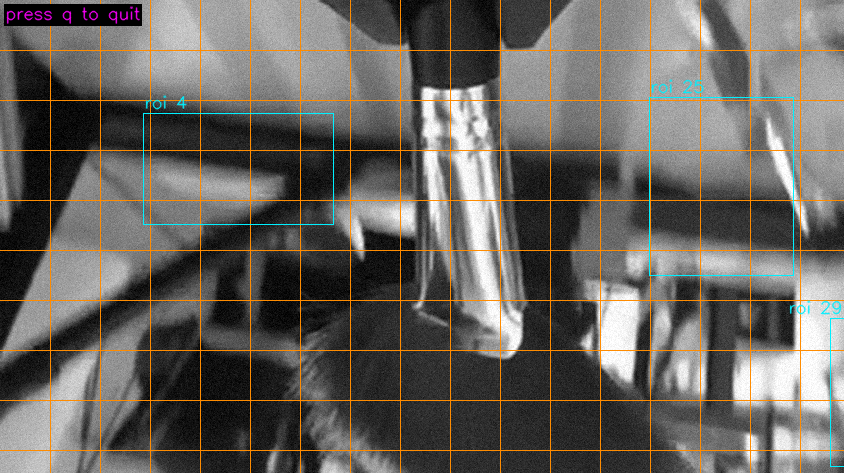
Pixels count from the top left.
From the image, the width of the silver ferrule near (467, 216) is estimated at 14mm.
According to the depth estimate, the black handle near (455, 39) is 99mm from the camera.
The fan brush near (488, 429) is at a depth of 121mm.
